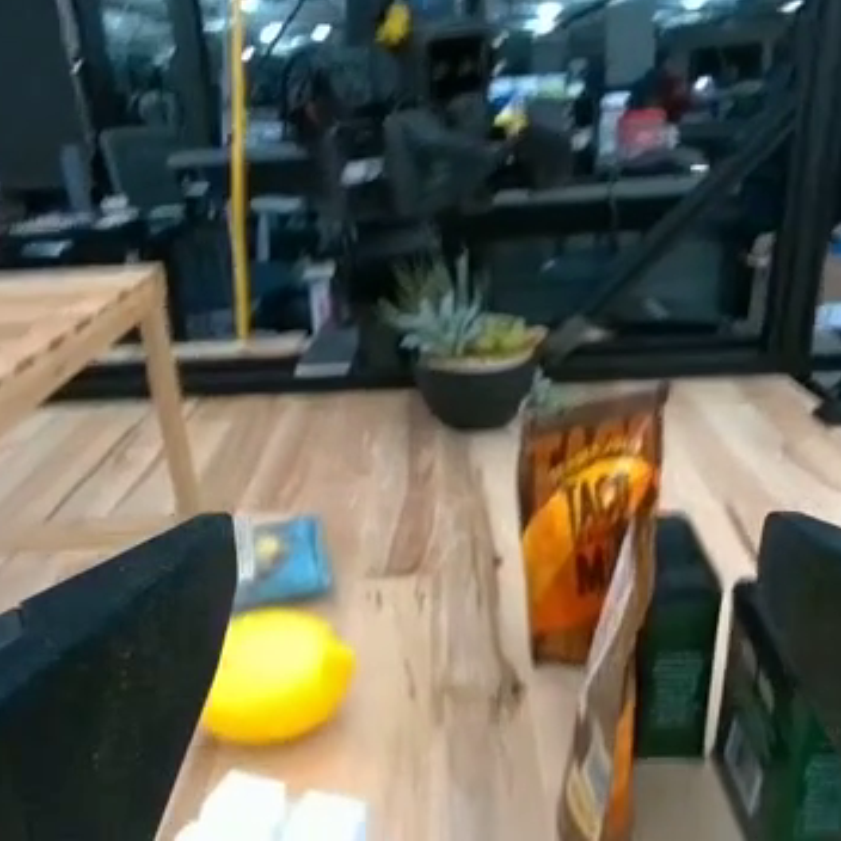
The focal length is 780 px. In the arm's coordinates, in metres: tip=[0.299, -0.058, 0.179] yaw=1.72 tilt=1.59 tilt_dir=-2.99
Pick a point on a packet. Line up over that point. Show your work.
Packet: pixel (591, 443)
Going straight down, the gripper lands: below the picture
Offset right in the picture ≈ 0.067 m
Offset up in the picture ≈ 0.230 m
Picture right, in the arm's axes = (cos(yaw), sin(yaw)) = (cos(1.72), sin(1.72)) = (-0.149, 0.989)
Picture up, in the arm's axes = (-sin(yaw), cos(yaw)) = (-0.989, -0.149)
Move = offset right × picture right + offset up × picture up = 0.067 × (-0.149, 0.989) + 0.230 × (-0.989, -0.149) = (-0.237, 0.032) m
Target = tip + move = (0.299, -0.058) + (-0.237, 0.032) = (0.062, -0.026) m
Distance to move = √((-0.237)² + 0.032²) = 0.239 m
Lined up already (within 0.02 m)? 0.239 ≥ 0.02, so no
